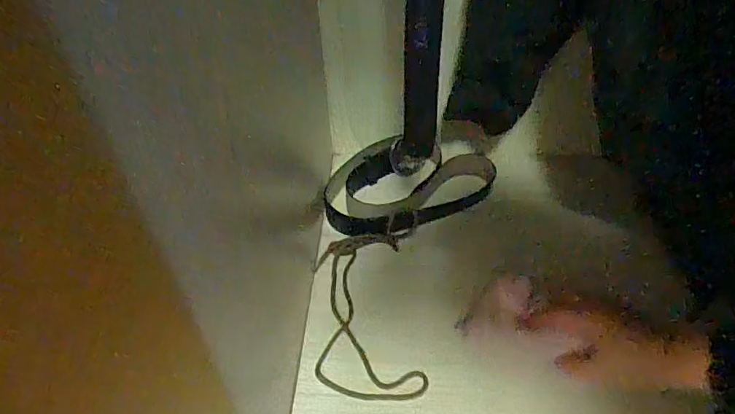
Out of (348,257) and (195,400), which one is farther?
(195,400)

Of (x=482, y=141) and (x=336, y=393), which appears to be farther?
(x=482, y=141)

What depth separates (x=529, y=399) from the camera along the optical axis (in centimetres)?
48.8

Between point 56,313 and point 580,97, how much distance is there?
2.832ft

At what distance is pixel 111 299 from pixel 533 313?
676 mm

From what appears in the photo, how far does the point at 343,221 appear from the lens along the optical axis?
677 mm

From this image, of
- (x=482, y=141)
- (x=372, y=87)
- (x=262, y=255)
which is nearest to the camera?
(x=372, y=87)

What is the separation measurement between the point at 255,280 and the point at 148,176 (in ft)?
0.85

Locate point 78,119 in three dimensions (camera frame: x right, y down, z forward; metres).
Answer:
(-0.394, -0.119, 0.685)

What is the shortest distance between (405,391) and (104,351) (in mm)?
579

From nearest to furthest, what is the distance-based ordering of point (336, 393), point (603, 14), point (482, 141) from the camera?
1. point (336, 393)
2. point (603, 14)
3. point (482, 141)

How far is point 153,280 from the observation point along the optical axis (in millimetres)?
852

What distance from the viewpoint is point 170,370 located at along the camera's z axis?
88.1 cm

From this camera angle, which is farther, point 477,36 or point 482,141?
point 482,141

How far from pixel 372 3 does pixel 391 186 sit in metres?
0.31

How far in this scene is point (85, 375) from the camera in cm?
82.6

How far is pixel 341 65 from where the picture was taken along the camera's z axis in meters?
0.65

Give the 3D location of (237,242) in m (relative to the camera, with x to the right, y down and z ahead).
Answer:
(-0.222, 0.060, 0.856)

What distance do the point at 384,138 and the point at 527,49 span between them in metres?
0.26

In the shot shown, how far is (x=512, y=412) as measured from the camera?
0.49m

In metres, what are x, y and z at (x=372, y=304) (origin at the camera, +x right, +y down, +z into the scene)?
(0.006, 0.117, 0.605)

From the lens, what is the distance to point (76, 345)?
0.82 metres

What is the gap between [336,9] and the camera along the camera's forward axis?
21.37 inches
